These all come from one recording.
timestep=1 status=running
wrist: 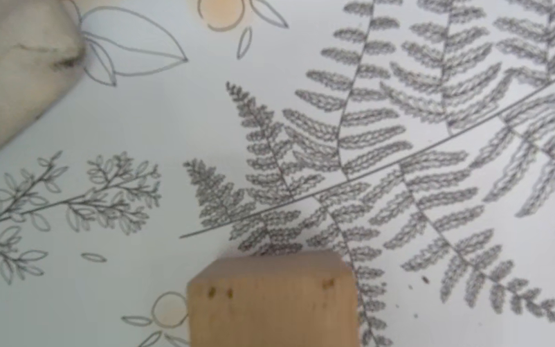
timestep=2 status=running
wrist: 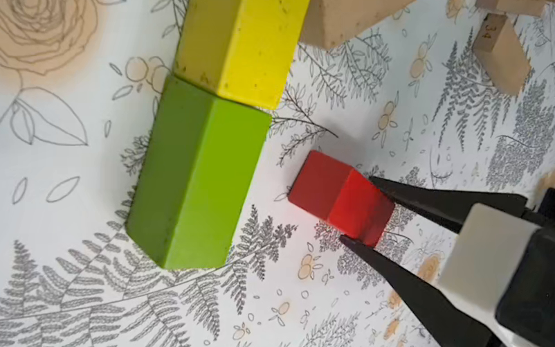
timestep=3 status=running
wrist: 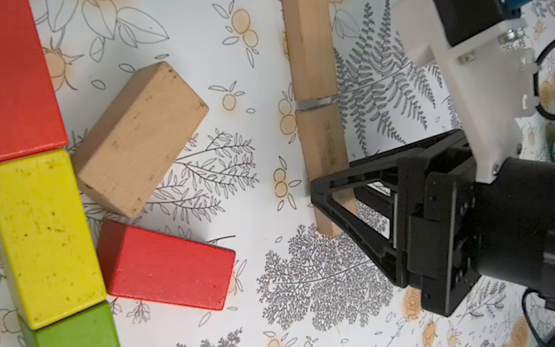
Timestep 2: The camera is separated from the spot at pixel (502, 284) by 15.6 centimetres.
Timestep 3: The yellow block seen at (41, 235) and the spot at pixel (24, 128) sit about 3.7 centimetres from each other.
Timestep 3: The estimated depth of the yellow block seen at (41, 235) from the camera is 17.3 centimetres.
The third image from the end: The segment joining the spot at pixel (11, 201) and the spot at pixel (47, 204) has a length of 0.9 centimetres.
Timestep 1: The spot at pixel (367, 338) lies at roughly 10.6 centimetres from the camera.
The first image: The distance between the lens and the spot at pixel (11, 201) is 11.1 centimetres.
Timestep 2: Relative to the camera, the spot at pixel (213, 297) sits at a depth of 23.2 centimetres.
